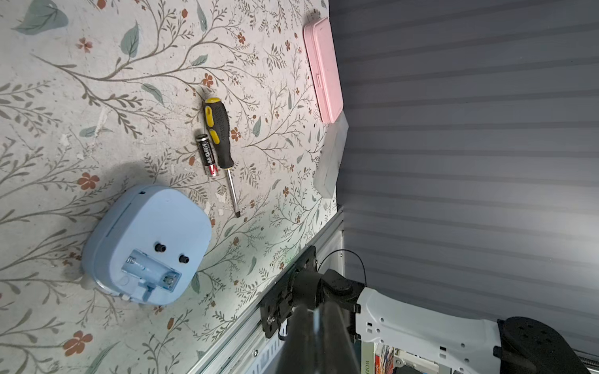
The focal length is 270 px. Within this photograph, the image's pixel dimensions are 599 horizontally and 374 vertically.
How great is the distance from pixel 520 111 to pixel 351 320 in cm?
50.8

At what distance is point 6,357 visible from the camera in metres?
0.19

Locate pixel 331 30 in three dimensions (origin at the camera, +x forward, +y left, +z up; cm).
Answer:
(65.1, -8.4, 37.6)

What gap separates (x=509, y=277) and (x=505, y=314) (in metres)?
0.10

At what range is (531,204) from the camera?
1.814 ft

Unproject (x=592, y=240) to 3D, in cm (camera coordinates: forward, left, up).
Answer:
(52.1, -59.8, -10.1)

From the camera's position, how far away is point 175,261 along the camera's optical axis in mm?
257

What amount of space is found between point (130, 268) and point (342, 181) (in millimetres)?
599

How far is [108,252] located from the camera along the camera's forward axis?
210 mm

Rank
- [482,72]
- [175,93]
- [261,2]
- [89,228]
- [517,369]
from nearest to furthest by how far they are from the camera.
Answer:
[89,228] → [175,93] → [517,369] → [261,2] → [482,72]

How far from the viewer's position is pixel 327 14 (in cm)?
59.7

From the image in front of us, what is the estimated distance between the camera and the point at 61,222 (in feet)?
0.69

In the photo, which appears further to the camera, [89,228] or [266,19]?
[266,19]

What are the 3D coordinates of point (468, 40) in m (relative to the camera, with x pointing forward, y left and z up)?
(0.520, -0.353, 0.288)

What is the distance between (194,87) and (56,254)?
18.9cm

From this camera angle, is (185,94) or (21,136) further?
(185,94)

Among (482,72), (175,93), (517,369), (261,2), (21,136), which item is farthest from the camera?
(482,72)

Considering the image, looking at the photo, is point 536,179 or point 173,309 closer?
point 173,309

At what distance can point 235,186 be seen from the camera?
374 mm

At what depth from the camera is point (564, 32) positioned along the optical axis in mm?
443

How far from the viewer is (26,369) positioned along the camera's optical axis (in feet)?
0.67

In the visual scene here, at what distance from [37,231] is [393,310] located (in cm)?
41.2

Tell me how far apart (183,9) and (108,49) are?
0.10 metres
